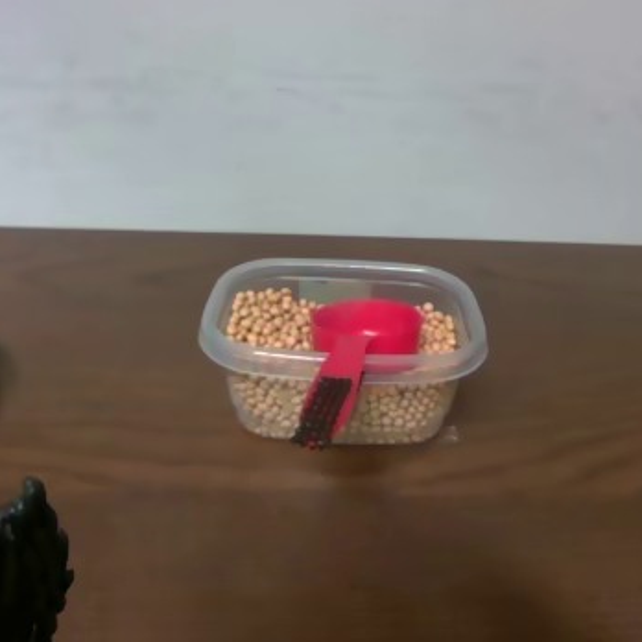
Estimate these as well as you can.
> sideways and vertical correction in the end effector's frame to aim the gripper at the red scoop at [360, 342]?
0.007 meters to the right, 0.067 meters down.
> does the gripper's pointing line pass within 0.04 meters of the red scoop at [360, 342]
No.
